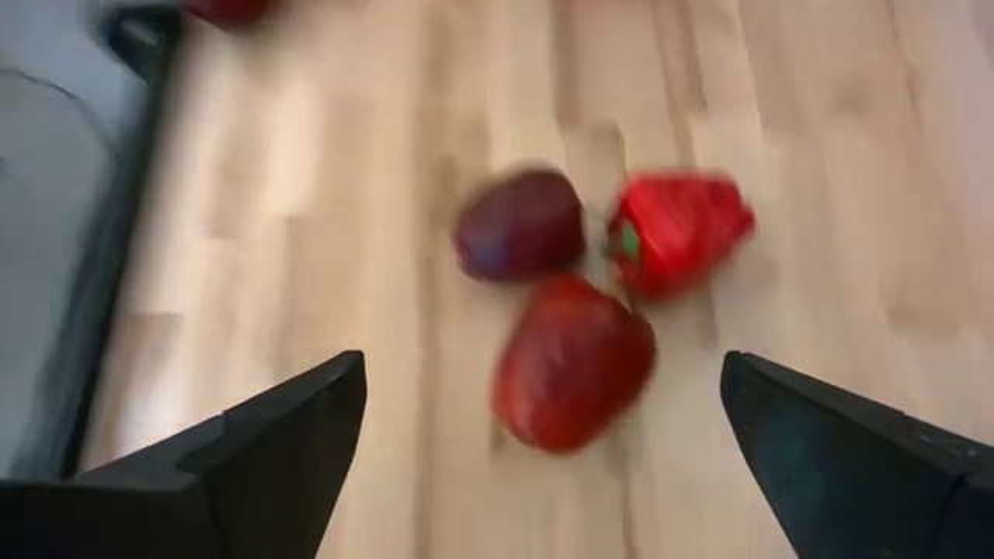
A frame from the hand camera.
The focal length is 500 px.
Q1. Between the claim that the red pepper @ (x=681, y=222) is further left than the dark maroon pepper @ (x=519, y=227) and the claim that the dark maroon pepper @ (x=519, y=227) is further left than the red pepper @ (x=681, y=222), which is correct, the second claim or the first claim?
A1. The second claim.

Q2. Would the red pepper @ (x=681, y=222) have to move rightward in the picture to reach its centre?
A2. No.

